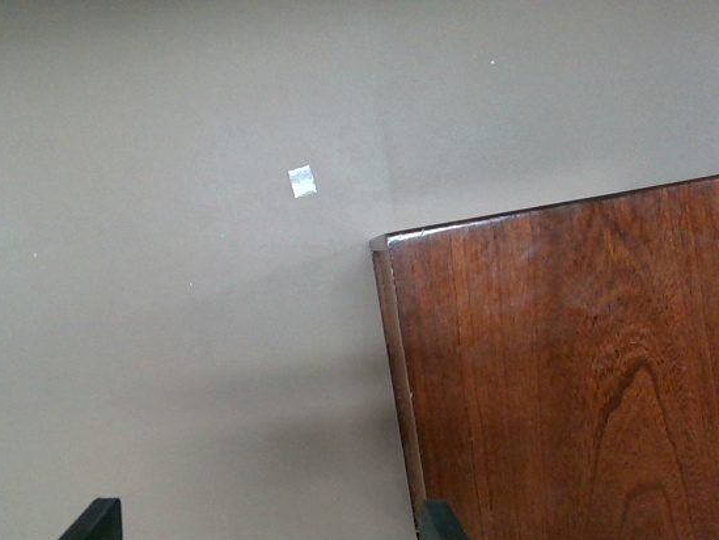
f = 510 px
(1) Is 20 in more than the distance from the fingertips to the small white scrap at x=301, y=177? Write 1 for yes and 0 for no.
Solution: 1
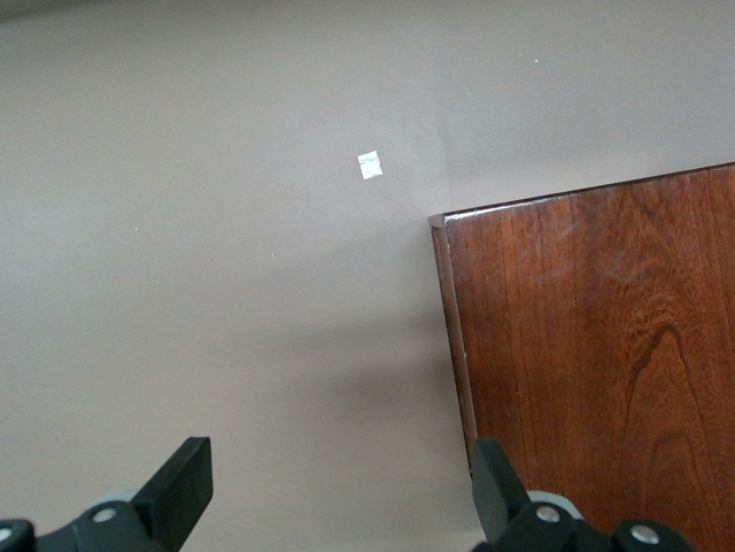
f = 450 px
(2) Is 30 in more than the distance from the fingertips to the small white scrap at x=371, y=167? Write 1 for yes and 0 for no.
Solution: 1
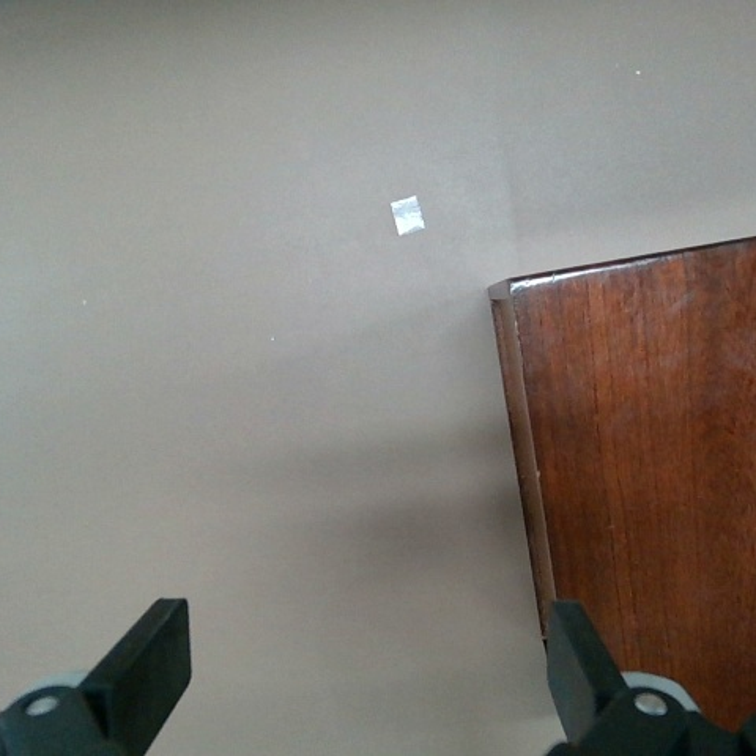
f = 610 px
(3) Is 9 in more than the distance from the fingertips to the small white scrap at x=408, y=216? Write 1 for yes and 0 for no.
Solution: 0
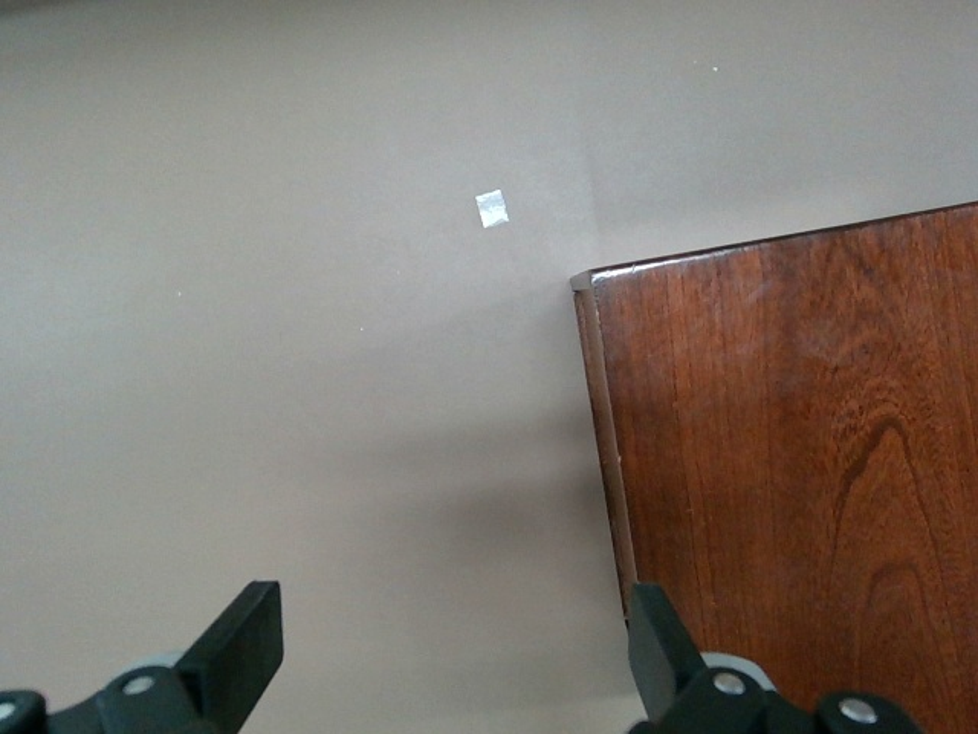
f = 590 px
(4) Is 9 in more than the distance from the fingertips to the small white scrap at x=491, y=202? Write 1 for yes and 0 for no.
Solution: 0
